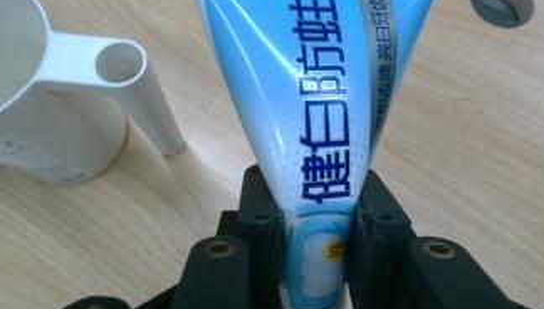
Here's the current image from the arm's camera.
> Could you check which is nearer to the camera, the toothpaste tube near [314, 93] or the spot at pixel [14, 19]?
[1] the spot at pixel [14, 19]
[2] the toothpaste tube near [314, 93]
[2] the toothpaste tube near [314, 93]
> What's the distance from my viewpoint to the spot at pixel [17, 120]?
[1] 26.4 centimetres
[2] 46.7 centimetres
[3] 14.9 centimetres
[3] 14.9 centimetres
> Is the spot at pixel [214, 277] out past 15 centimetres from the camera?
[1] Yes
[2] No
[2] No
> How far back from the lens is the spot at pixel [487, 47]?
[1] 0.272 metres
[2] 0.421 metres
[1] 0.272 metres
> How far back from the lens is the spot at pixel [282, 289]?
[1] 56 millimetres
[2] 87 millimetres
[2] 87 millimetres
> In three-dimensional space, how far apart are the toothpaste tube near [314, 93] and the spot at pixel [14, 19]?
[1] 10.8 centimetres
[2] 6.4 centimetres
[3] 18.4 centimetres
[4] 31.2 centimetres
[3] 18.4 centimetres
